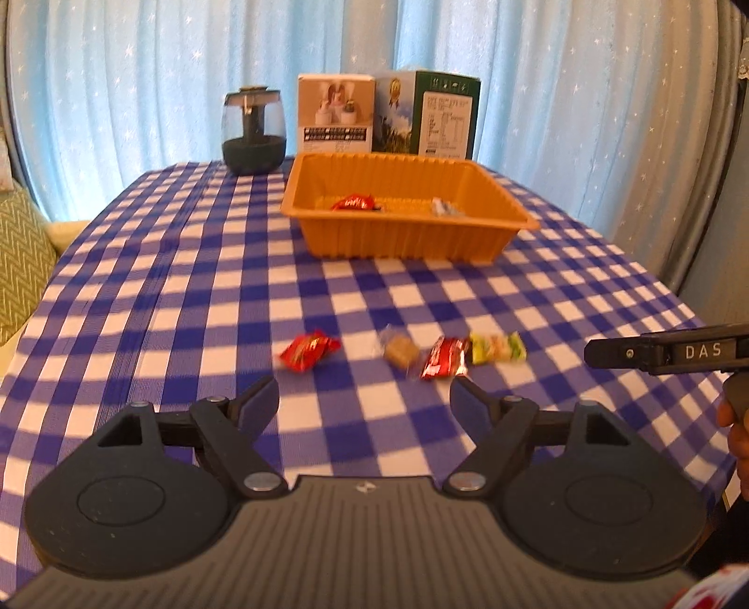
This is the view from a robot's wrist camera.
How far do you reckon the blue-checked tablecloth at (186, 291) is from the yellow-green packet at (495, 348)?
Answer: 283mm
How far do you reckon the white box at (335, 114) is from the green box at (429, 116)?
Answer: 160mm
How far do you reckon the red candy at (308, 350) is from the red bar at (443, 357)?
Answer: 96mm
